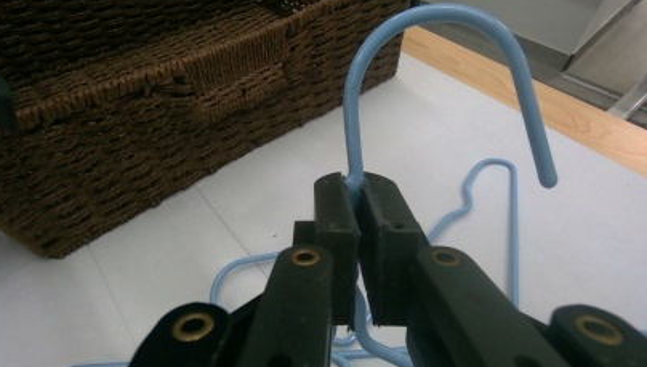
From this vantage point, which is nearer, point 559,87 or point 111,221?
point 111,221

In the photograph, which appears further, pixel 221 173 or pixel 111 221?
pixel 221 173

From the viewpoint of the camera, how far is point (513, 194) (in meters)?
0.290

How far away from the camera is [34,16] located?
1.173ft

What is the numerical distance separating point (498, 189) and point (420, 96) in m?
0.133

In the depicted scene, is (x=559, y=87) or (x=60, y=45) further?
(x=559, y=87)

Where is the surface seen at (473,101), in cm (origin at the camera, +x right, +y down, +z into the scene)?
(15.7, -8.6, 36.7)

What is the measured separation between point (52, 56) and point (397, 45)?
0.385 metres

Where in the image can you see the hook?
(349, 120)

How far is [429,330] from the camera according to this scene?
0.066 metres

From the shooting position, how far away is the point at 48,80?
0.393 meters

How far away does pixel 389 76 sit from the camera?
15.26 inches

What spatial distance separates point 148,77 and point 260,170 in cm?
12.3

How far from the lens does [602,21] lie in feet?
4.902

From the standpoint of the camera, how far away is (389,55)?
1.198 ft

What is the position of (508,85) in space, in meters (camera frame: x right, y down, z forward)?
(0.221, -0.117, 0.417)

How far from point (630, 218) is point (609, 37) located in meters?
1.907

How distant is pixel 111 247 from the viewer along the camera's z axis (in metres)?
0.265
